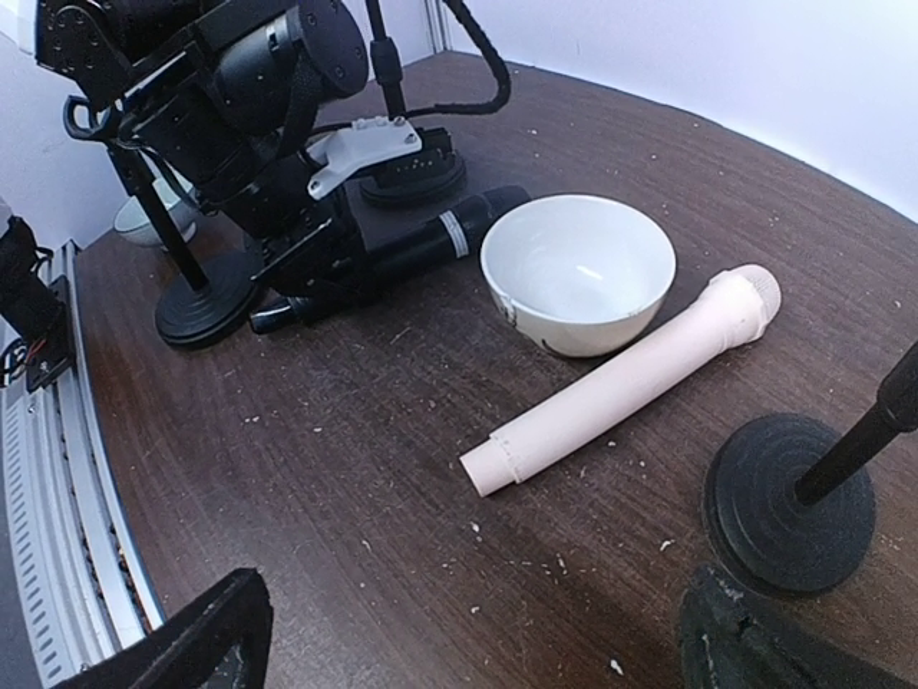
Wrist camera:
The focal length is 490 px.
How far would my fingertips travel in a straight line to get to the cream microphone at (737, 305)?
25.0 centimeters

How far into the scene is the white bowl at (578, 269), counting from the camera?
32.8 centimeters

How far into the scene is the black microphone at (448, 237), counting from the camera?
36.1 centimeters

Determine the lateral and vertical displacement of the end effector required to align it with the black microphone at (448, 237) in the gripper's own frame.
1.6 centimeters left and 1.3 centimeters up

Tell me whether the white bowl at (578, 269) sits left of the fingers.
No

